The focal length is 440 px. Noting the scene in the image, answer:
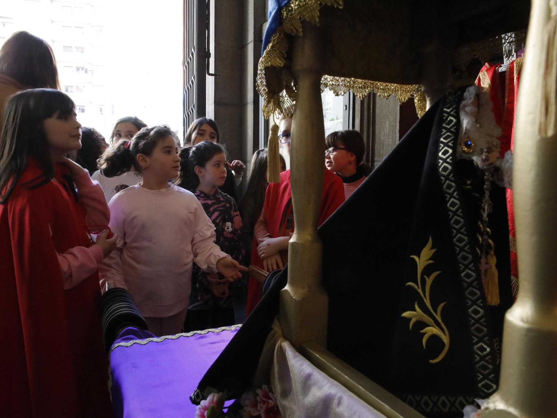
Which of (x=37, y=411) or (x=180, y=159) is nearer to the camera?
(x=37, y=411)

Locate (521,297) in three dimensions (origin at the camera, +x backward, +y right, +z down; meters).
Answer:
(-0.47, 0.26, 0.09)

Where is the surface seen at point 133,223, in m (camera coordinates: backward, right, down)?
(-1.92, -0.63, 0.06)

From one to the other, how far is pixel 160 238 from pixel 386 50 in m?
1.25

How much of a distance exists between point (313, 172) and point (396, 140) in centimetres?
186

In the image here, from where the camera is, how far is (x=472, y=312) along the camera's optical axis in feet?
2.16

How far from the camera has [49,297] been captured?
138 centimetres

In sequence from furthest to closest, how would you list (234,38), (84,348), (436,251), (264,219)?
1. (234,38)
2. (264,219)
3. (84,348)
4. (436,251)

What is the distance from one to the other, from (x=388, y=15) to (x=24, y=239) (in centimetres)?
123

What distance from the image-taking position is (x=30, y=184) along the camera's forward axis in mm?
1424

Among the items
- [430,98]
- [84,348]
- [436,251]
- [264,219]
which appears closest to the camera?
[436,251]

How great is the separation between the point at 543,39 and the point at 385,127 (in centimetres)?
234

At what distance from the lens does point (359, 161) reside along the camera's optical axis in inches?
96.4

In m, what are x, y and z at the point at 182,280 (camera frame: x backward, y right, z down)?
(-1.98, -0.43, 0.32)

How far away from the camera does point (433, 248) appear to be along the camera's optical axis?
2.34 ft

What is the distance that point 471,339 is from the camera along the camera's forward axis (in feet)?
2.18

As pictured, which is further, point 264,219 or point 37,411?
point 264,219

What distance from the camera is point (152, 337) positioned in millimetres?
1306

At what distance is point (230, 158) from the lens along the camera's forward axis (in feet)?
15.2

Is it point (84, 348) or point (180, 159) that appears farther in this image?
point (180, 159)

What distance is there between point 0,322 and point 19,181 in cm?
45

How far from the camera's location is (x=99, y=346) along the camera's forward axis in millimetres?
1593

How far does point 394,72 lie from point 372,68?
6 cm
